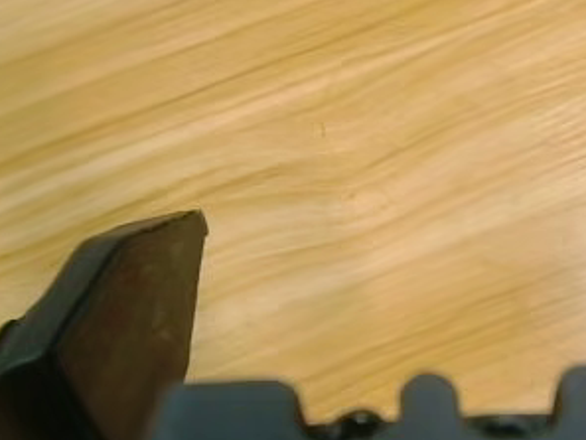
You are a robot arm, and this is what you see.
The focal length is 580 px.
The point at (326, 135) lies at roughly 10.8 inches from the camera.
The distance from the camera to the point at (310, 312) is 10.5 inches.
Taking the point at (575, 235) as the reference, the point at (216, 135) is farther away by 1.6 inches.
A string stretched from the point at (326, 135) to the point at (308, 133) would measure 0.3 inches.
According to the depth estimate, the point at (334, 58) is 10.9 inches from the camera.
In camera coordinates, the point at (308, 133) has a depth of 10.9 inches.
